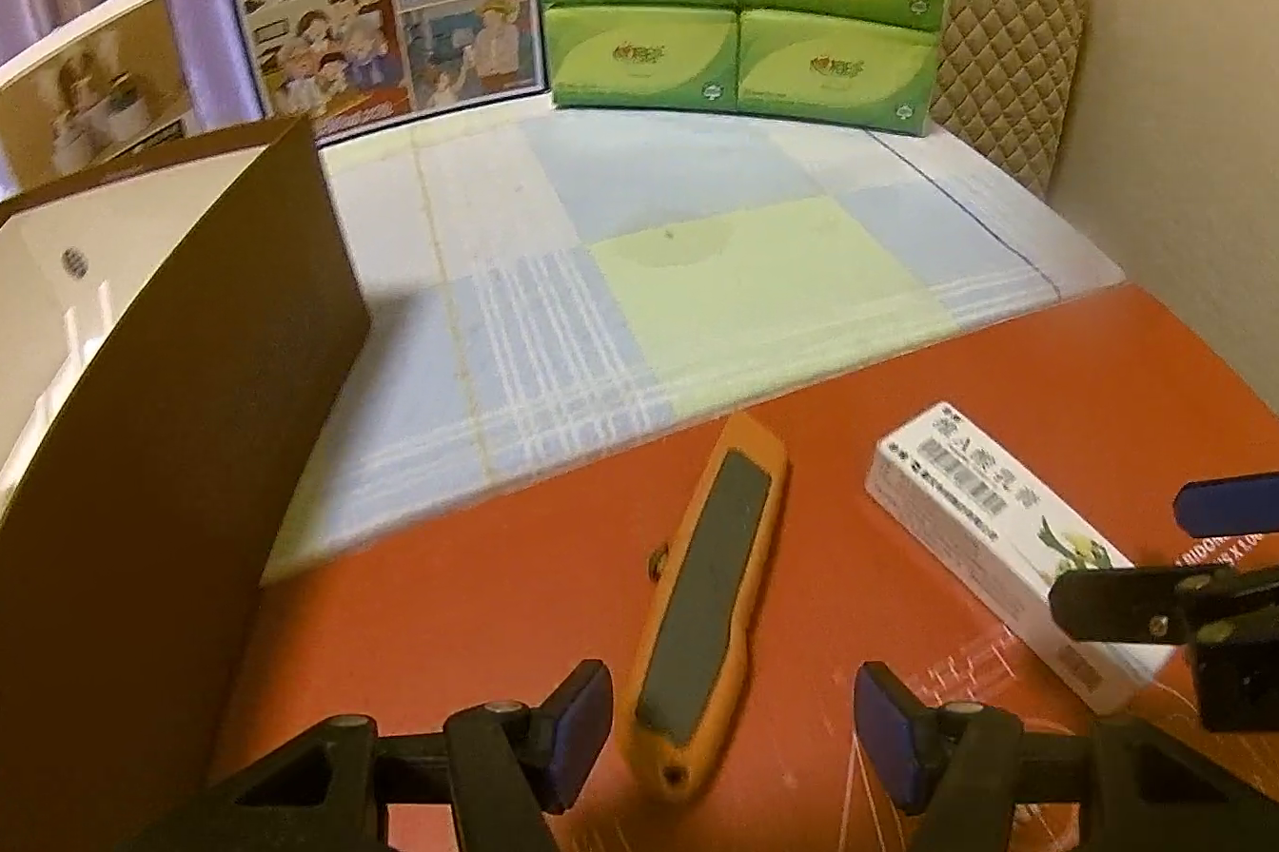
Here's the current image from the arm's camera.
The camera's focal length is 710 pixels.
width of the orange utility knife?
Roughly 33 millimeters.
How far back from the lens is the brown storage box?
Roughly 167 millimeters.
